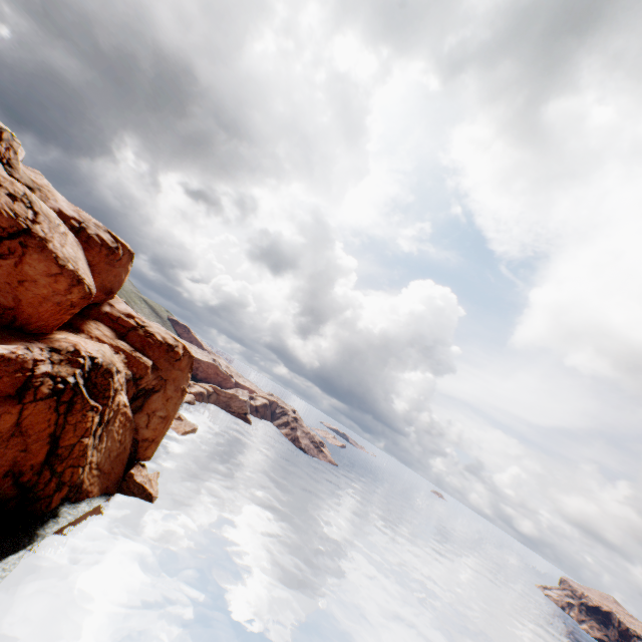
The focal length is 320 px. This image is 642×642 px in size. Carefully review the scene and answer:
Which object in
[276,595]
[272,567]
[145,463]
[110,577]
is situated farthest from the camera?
[145,463]

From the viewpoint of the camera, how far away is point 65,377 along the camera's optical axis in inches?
1228

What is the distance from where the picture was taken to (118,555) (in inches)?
1314

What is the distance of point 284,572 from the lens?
156 feet

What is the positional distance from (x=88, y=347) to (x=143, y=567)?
24108 mm

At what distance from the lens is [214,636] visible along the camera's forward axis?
31.1 meters

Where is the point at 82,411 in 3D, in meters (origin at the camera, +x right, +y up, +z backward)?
(-24.26, -9.24, -32.69)

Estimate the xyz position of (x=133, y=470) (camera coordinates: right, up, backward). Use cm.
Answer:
(-2584, -2072, -4434)

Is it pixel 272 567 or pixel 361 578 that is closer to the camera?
pixel 272 567

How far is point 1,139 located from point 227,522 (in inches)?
2256

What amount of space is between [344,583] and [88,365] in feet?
175

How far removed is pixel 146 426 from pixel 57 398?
78.0 feet

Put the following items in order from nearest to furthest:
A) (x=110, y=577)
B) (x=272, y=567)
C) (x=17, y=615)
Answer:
(x=17, y=615), (x=110, y=577), (x=272, y=567)

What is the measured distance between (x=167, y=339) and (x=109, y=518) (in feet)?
87.8

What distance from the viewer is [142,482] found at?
4466cm

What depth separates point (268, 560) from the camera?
48.0 m

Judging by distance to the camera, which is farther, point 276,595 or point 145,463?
point 145,463

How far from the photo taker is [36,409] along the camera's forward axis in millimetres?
28766

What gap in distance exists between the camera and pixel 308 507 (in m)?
78.9

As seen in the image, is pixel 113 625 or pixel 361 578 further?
pixel 361 578

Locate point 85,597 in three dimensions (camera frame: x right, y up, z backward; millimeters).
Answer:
(-20095, -23609, -27422)

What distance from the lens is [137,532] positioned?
37.9 m

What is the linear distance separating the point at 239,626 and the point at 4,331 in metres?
38.1
